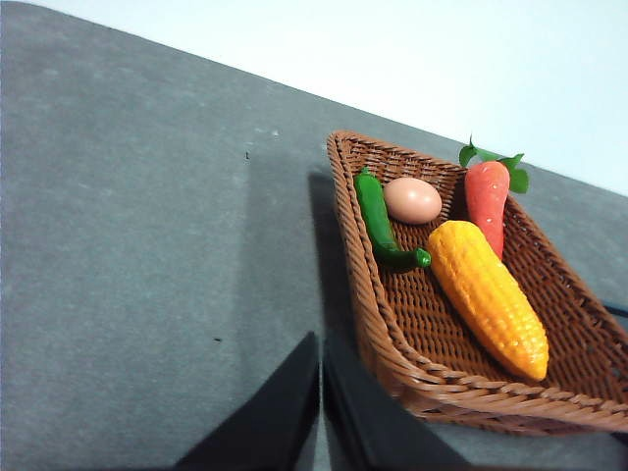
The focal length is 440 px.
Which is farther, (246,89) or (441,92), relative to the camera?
(441,92)

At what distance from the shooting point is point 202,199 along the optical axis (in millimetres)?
377

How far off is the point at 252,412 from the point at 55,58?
558mm

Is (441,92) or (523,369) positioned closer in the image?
(523,369)

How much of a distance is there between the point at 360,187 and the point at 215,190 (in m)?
0.129

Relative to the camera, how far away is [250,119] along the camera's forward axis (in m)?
0.552

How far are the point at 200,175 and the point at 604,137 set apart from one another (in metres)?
0.757

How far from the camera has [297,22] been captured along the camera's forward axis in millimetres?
657

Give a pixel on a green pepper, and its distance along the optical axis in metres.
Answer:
[378,221], 0.370 metres

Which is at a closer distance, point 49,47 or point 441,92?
point 49,47

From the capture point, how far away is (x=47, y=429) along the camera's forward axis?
7.74 inches

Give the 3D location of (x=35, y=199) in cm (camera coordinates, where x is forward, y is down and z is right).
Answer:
(30.8, -2.5, -19.7)

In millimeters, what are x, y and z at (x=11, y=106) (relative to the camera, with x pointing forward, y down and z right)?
(391, -114, -272)

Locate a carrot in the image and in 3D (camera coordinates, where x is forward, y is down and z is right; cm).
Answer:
(488, 201), at (41.8, -3.2, 15.6)

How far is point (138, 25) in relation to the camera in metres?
0.640

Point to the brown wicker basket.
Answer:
(412, 335)

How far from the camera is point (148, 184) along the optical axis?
367 millimetres

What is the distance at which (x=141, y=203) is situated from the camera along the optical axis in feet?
1.132

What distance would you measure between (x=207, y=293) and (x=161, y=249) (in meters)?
0.050

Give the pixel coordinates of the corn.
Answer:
(488, 295)

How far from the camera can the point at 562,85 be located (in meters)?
0.750
